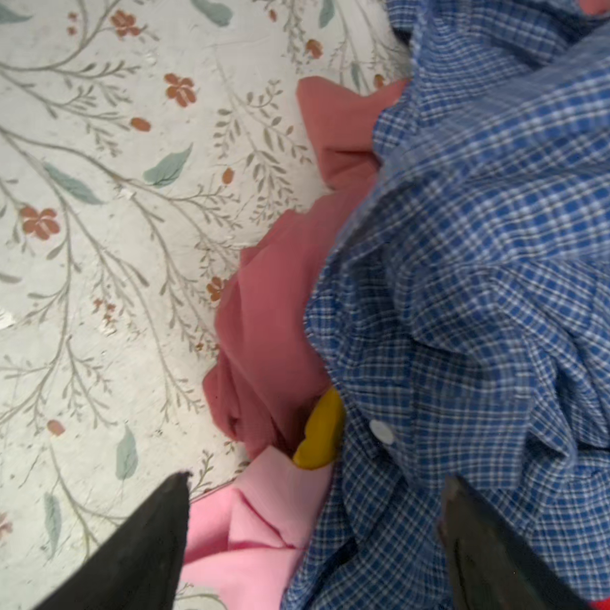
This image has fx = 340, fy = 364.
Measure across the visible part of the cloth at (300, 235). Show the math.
Physical size ≈ 21.2 cm
Edges: (248, 451), (338, 85)
Apparent size = √((338 - 248)² + (451 - 85)²) = 377 px
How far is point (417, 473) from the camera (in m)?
0.152
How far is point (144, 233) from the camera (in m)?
0.182
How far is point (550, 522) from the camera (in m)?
0.183
